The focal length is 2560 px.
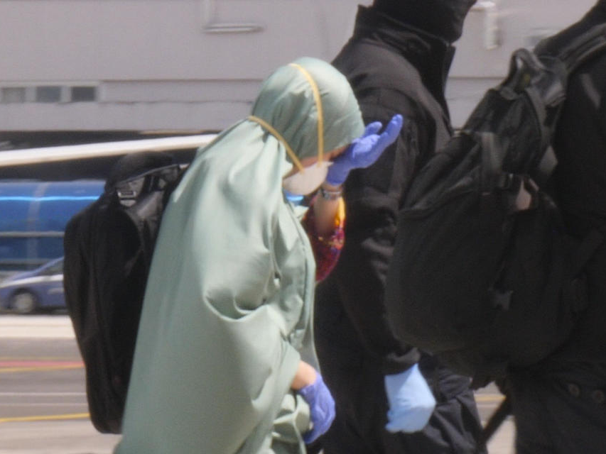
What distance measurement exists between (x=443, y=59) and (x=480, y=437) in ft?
4.62

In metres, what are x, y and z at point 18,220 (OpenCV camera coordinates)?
(-4.73, -0.10, 42.65)

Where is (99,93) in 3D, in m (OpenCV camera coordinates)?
(-5.29, -3.46, 66.55)

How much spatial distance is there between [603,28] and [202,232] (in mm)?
855

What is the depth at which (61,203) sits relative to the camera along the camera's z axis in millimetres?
42772

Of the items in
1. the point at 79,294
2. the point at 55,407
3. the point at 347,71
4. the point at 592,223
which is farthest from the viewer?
the point at 55,407

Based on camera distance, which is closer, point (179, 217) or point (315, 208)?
point (179, 217)

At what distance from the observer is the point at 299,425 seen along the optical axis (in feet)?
17.7

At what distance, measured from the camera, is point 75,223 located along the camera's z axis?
18.3ft

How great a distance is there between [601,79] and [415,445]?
2011 mm

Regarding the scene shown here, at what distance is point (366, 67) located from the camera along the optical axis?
6633 mm

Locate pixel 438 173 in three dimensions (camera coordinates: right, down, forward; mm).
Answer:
(250, -99, 4731)

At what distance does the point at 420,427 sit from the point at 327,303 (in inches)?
21.8

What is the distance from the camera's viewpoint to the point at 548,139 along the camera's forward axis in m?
4.45

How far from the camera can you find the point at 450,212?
453cm

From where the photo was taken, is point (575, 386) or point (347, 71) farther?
point (347, 71)

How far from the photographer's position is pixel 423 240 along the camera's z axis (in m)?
4.60

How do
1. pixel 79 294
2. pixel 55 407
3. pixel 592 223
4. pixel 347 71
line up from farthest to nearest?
pixel 55 407
pixel 347 71
pixel 79 294
pixel 592 223

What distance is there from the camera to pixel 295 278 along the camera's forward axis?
16.8 ft

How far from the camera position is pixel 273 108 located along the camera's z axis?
5355 millimetres

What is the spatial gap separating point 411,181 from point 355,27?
2.18ft

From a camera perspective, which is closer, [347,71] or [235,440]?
[235,440]

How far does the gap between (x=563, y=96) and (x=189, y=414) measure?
975 millimetres
